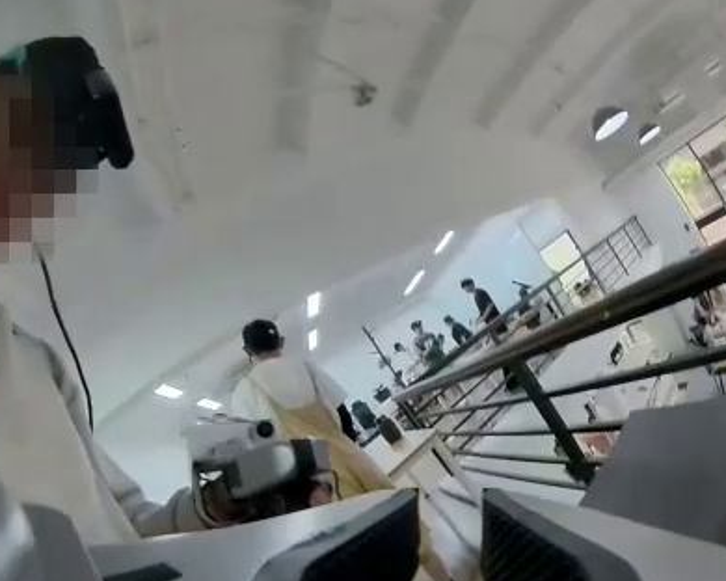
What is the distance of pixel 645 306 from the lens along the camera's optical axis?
43.2cm

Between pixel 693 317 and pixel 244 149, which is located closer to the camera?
pixel 244 149

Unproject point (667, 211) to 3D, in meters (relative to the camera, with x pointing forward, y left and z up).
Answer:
(4.246, -6.793, 2.411)

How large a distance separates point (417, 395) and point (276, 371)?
3.416ft

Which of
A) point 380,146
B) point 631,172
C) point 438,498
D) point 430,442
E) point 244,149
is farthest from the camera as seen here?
point 631,172

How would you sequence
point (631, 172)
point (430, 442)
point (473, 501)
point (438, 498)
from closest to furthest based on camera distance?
point (430, 442) → point (473, 501) → point (438, 498) → point (631, 172)

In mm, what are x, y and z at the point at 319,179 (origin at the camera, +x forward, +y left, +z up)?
(3200, 501, 1204)

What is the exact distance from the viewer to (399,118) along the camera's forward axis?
3510 millimetres

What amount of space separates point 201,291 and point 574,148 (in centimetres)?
713.0

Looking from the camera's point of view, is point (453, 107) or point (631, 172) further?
point (631, 172)

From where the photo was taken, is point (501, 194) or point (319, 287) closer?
point (319, 287)

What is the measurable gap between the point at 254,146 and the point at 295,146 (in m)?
0.459

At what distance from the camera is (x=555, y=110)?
411.3cm

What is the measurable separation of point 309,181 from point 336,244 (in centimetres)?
80.5

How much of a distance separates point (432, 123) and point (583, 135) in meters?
4.005

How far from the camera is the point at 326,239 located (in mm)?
2962

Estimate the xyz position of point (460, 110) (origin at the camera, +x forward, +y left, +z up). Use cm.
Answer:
(381.8, -125.1, 271.2)

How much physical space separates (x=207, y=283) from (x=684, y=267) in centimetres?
288.4

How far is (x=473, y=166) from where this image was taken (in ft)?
12.984

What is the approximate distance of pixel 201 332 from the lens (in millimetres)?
2263

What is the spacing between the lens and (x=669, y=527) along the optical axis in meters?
0.145

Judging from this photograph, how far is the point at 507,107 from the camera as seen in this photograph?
12.755 feet

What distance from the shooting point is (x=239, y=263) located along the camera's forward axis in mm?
2620
